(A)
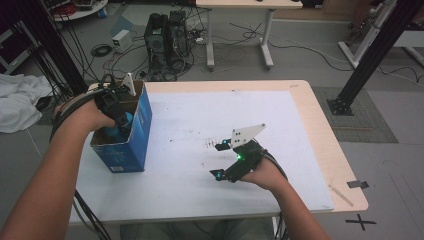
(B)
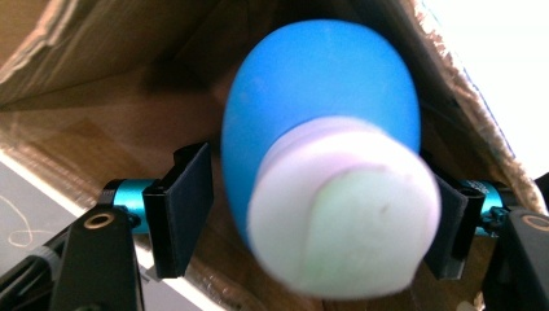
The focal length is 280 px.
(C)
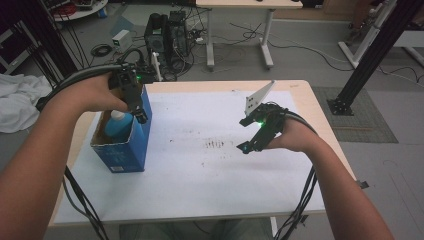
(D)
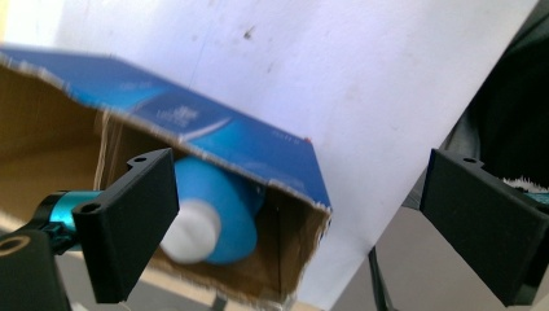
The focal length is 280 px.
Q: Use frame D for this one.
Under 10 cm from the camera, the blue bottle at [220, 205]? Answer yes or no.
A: no
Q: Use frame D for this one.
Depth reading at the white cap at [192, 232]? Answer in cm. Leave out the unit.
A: 16.7
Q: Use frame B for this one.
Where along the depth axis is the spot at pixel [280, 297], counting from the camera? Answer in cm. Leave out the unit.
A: 10.0
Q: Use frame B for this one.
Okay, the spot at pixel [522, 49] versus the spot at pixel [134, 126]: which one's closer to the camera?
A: spot at pixel [134, 126]
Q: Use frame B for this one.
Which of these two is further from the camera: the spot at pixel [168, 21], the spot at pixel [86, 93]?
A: spot at pixel [168, 21]
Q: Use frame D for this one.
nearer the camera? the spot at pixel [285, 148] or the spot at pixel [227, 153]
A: spot at pixel [227, 153]
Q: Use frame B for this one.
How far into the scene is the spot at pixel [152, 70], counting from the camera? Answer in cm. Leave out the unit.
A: 16.2
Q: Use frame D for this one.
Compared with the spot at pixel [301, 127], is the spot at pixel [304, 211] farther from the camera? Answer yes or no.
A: no
